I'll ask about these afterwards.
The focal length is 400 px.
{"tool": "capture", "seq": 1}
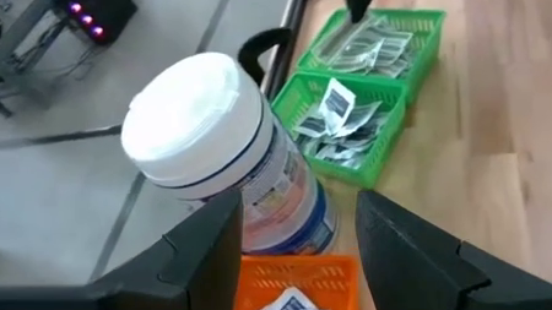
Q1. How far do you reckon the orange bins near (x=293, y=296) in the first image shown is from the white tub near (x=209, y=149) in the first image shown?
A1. roughly 0.188 m

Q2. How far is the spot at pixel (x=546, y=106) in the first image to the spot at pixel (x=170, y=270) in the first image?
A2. I'd say 0.430 m.

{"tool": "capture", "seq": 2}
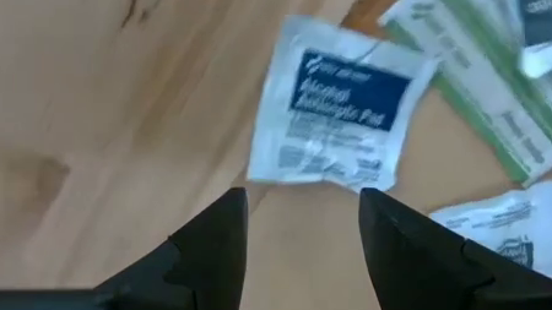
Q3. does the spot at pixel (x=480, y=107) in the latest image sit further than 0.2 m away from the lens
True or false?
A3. false

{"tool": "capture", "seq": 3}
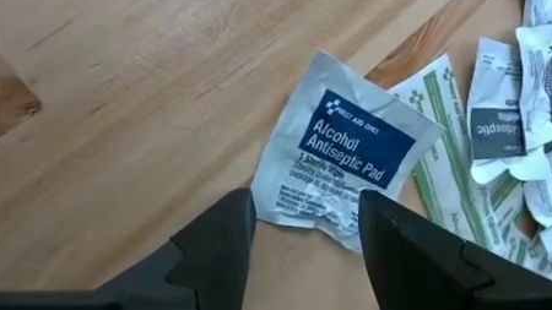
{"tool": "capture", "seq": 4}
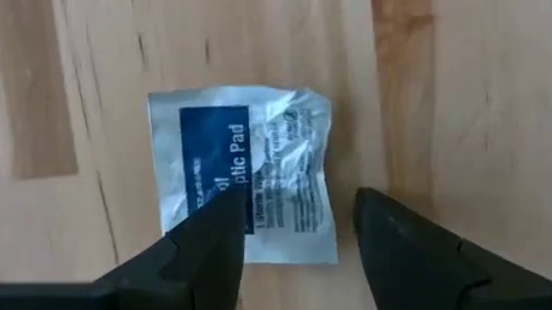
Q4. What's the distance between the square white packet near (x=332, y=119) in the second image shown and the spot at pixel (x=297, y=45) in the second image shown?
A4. Approximately 0.025 m.

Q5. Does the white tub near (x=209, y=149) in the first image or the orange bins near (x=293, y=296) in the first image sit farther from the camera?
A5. The orange bins lies farther out.

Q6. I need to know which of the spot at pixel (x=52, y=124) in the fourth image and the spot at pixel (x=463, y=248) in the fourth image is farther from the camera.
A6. The spot at pixel (x=52, y=124) in the fourth image, by depth.

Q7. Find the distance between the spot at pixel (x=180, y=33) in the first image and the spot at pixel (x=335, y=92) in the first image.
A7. Just about 2.655 m.

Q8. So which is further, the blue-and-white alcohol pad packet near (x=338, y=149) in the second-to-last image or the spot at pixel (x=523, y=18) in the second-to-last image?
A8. I think the spot at pixel (x=523, y=18) in the second-to-last image.

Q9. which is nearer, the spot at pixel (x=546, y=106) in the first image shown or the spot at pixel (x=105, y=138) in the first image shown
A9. It looks like the spot at pixel (x=546, y=106) in the first image shown is nearer.

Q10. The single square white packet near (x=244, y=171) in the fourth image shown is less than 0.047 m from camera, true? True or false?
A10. false

